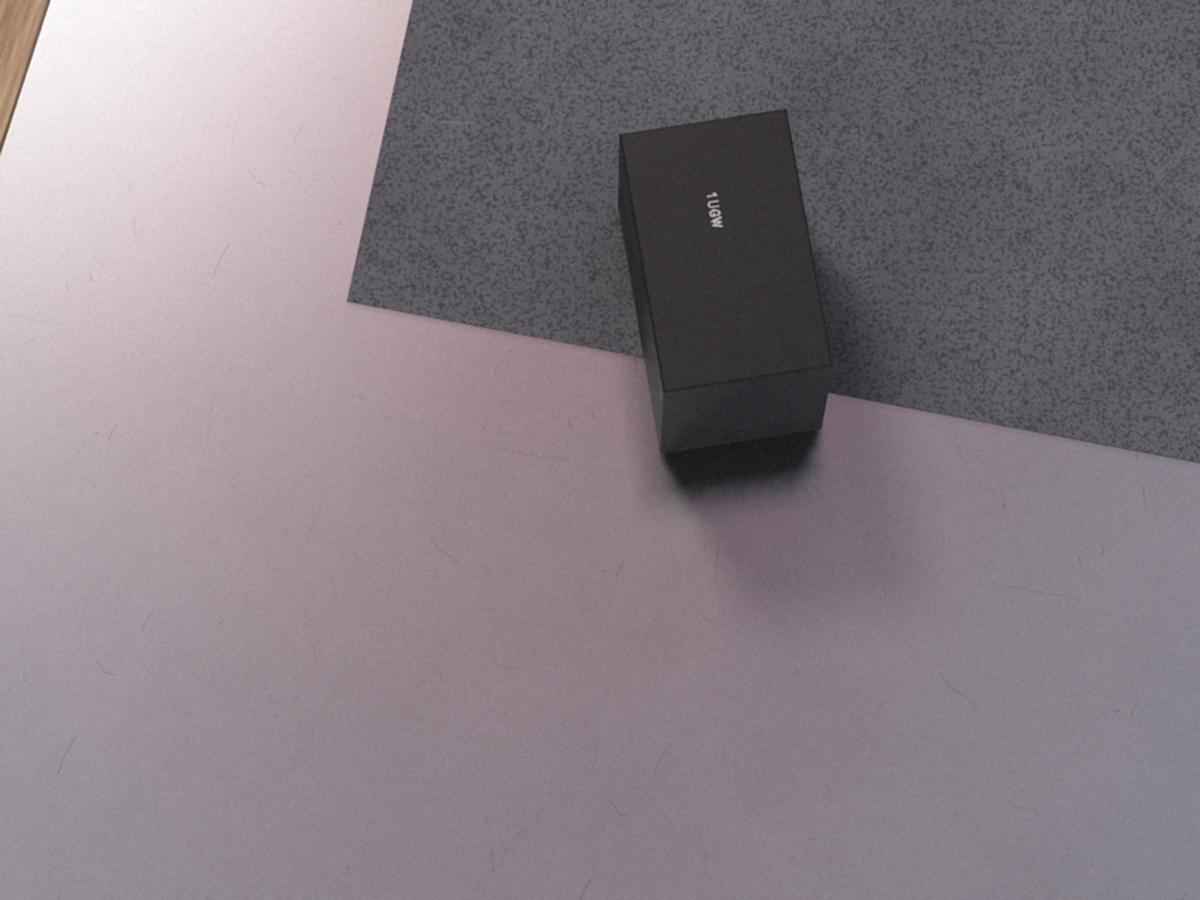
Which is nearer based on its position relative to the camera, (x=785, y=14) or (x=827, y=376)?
(x=827, y=376)

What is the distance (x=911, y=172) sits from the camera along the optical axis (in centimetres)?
172.9

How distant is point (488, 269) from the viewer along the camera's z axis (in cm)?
171.9

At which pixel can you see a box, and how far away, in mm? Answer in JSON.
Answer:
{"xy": [723, 281], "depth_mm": 1627}

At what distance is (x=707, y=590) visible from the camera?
1.689m

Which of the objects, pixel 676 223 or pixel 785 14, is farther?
pixel 785 14

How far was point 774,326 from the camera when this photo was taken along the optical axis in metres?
1.623

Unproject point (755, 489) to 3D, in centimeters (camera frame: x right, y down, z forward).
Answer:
(5.7, 1.5, 169.9)

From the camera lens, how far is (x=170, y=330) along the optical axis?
1.714 metres

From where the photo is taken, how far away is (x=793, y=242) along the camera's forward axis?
1630mm

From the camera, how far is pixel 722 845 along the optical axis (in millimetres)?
1666

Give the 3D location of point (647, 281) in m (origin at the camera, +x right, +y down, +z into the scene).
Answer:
(0.017, -0.060, 1.627)

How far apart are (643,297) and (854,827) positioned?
20.7cm

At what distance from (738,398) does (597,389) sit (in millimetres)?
84

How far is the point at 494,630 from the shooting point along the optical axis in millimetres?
1685

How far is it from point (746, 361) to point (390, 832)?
0.713 feet

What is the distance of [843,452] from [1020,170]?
128 millimetres

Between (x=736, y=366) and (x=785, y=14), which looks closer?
(x=736, y=366)
